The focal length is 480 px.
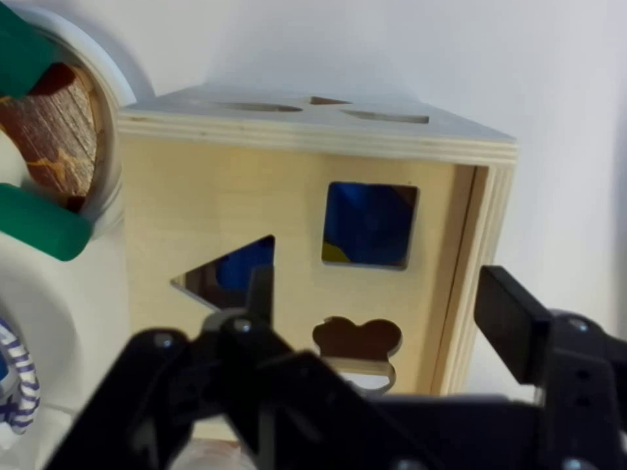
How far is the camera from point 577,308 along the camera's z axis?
1.150 ft

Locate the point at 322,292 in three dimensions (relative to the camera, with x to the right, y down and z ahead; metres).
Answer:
(0.003, 0.023, 0.187)

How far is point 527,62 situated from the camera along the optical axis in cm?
29.1

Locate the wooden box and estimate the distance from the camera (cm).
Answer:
(191,196), 17.5 cm

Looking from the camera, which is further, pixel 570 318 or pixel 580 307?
pixel 580 307

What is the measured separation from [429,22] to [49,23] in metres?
0.215

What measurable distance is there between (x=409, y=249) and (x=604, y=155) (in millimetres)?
208

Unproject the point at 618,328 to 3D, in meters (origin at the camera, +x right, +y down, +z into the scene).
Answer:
(0.218, 0.067, 0.357)

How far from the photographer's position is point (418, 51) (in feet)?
0.941

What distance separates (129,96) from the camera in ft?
0.908

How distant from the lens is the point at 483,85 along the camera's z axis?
295 millimetres

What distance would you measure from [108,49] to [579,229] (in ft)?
1.052

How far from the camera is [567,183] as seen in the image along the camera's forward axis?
1.043ft

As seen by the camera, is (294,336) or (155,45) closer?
(294,336)

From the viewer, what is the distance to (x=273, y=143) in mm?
161

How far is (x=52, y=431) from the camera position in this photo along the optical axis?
374 millimetres

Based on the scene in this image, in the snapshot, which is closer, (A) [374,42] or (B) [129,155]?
(B) [129,155]

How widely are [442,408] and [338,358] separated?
4.30 inches
